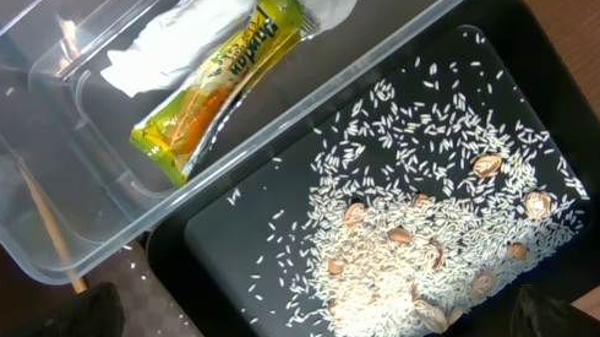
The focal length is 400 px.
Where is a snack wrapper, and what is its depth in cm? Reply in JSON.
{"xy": [173, 134], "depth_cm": 25.0}
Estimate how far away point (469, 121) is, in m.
0.266
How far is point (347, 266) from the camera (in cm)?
28.0
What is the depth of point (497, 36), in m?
0.251
